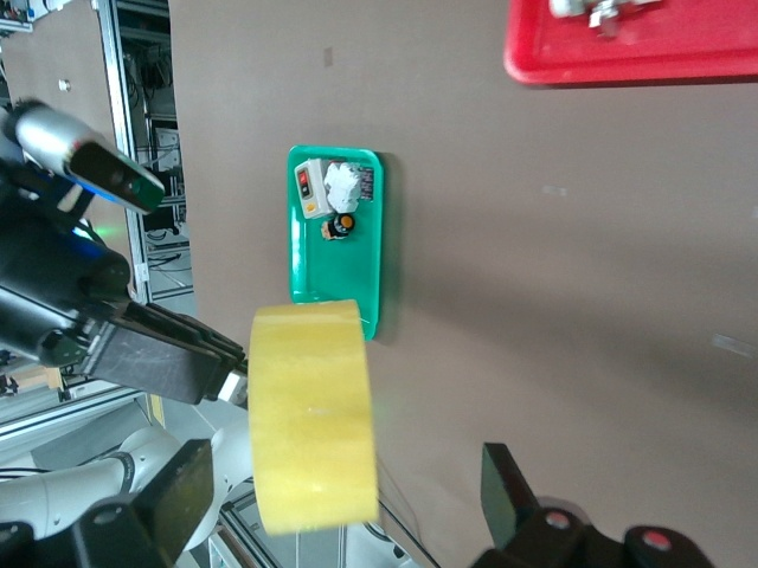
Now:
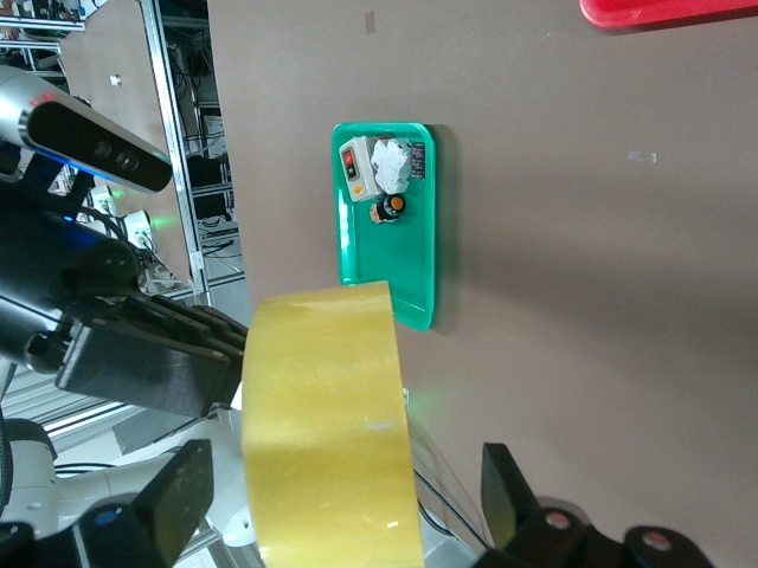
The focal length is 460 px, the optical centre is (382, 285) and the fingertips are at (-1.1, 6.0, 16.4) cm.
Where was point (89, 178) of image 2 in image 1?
[90, 196]
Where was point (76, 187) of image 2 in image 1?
[78, 204]
